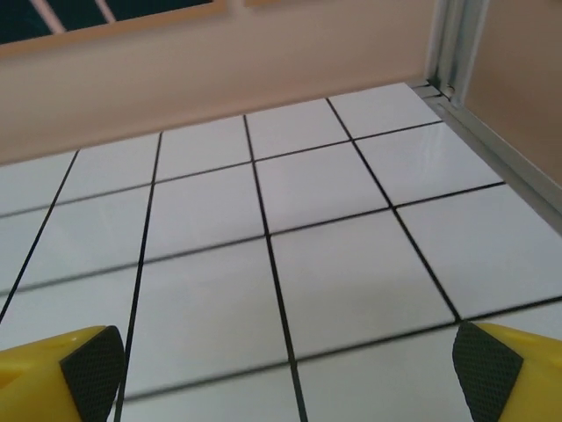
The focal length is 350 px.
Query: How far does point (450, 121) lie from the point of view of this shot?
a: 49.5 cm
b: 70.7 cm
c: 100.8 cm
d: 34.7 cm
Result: d
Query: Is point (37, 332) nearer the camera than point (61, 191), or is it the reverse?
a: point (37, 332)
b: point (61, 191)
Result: a
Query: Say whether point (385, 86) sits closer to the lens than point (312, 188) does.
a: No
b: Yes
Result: a
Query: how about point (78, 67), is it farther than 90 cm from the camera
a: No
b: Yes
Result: a
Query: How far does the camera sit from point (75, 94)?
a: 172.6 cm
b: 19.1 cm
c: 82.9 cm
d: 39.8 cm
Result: d
